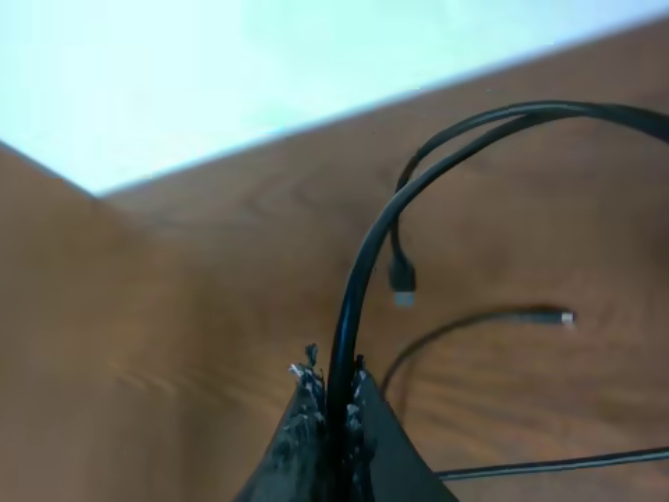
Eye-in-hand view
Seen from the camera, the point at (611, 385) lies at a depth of 26.8 cm.
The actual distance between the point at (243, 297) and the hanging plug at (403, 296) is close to 19.9 cm.
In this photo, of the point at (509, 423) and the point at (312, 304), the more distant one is the point at (312, 304).
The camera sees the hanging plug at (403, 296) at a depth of 38.0 cm.
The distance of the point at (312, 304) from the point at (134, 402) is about 26.5 cm.
